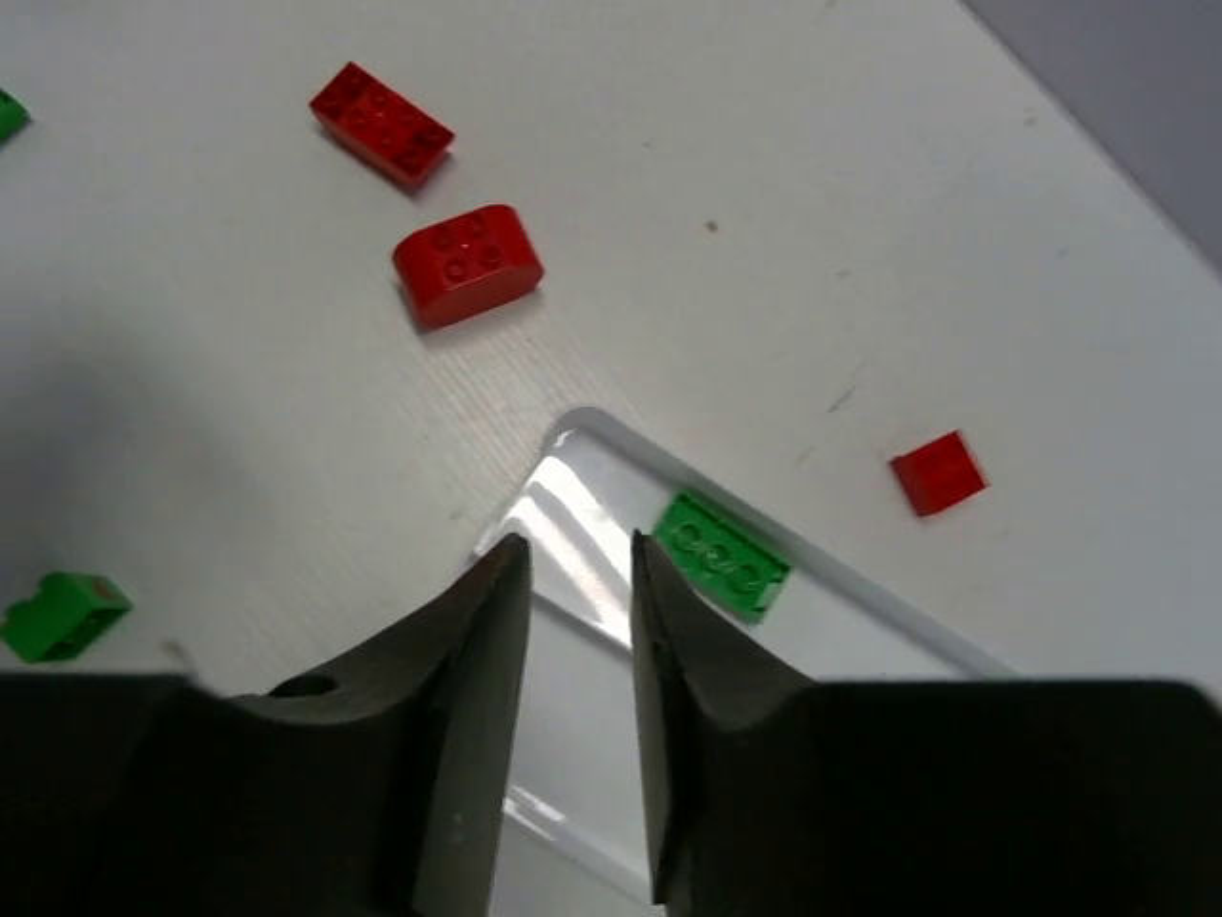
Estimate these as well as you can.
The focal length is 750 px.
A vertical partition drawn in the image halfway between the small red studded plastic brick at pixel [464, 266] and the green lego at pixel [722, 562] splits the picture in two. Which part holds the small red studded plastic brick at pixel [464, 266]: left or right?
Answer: Left.
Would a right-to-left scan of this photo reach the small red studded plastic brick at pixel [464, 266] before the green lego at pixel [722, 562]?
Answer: No.
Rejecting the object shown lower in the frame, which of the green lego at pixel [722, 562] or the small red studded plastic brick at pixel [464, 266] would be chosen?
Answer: The small red studded plastic brick.
